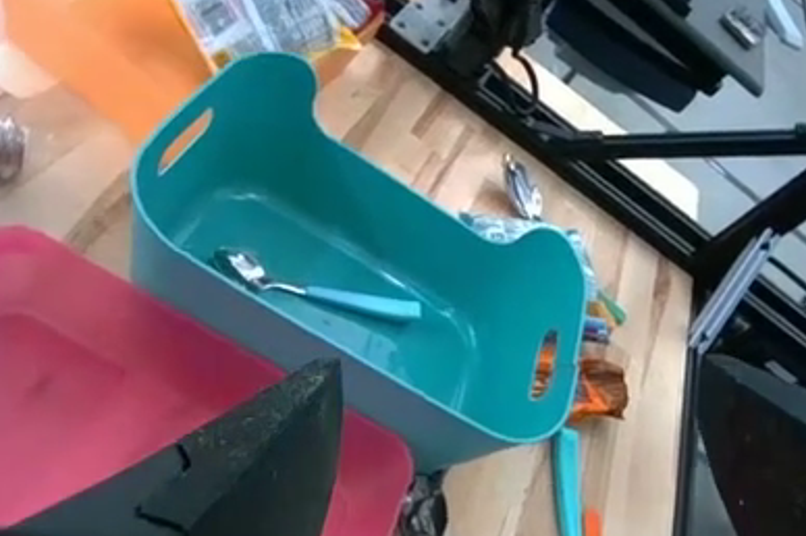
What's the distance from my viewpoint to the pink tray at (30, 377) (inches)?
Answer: 14.3 inches
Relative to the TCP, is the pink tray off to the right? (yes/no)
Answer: no
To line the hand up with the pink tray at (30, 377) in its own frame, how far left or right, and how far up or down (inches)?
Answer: left 9.7 inches, down 4.9 inches
